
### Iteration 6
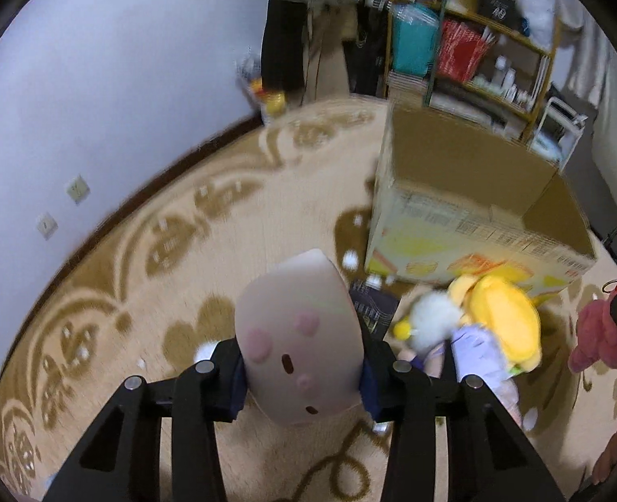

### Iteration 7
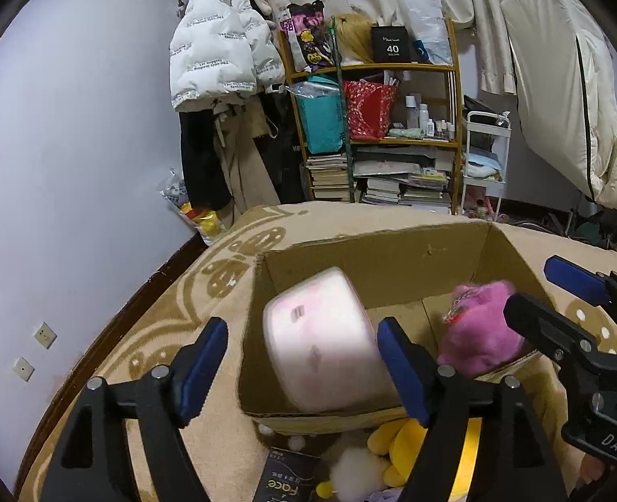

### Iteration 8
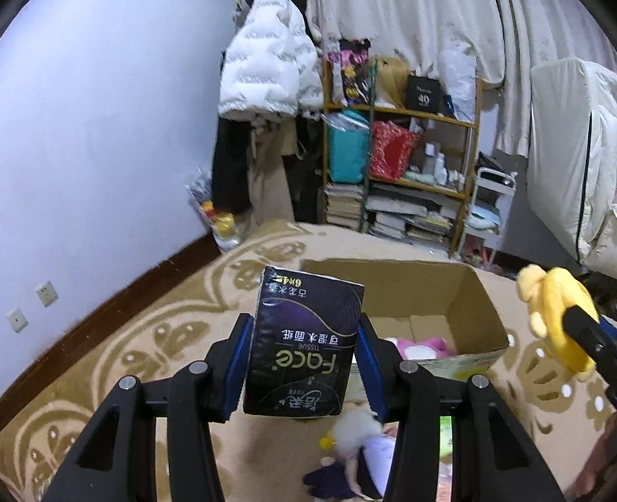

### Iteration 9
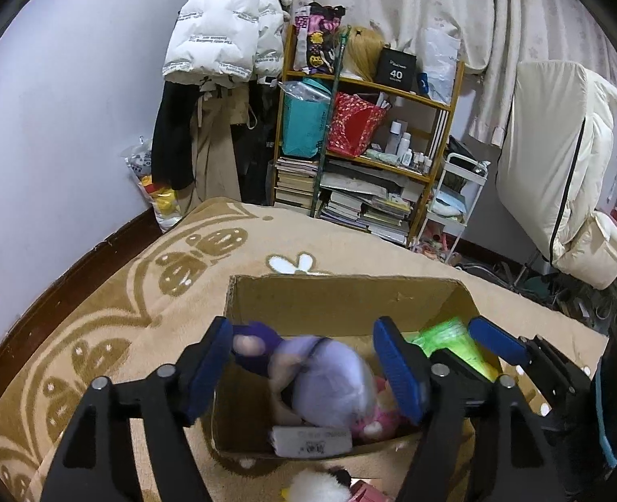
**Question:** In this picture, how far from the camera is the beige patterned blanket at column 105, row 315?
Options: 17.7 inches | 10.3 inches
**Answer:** 10.3 inches

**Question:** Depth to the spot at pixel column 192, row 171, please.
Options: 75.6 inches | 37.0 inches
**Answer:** 37.0 inches

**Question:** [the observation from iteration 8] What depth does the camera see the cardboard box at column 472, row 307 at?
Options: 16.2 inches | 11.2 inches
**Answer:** 11.2 inches

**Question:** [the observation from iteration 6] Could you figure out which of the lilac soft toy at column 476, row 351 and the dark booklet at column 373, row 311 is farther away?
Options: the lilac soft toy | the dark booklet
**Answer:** the dark booklet

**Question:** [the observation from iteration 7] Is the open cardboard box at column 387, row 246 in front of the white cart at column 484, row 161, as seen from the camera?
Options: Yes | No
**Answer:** Yes

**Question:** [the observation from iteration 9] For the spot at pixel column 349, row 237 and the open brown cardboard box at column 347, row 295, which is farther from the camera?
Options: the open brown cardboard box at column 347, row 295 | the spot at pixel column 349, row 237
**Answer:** the spot at pixel column 349, row 237

